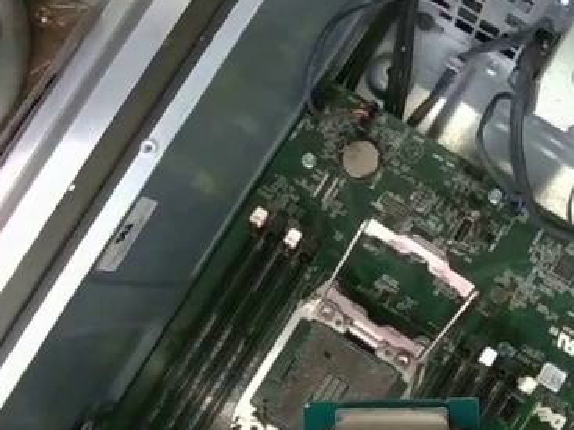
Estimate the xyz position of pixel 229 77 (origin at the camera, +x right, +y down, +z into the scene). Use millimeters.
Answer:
(-19, -47, 220)

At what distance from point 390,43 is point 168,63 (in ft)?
0.641

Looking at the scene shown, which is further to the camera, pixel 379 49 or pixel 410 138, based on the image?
pixel 379 49

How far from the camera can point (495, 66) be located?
34.1 centimetres

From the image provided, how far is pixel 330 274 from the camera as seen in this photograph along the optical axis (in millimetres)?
328

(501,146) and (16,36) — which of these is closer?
(501,146)

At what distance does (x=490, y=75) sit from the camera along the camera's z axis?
0.343 metres

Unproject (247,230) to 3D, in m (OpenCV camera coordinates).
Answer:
(-0.020, 0.008, 0.332)

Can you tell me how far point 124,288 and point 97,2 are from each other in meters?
0.211

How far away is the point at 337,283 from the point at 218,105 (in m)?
0.134

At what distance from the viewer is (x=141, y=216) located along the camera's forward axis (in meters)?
0.232

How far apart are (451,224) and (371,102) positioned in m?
0.076

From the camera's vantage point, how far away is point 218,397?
32.4cm

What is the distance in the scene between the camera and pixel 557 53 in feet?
0.803

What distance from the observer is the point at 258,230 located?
325mm

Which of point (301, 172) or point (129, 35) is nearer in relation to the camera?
point (301, 172)

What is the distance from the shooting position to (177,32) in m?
0.194

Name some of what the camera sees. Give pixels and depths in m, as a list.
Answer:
- cpu cover (404, 280): 0.322 m
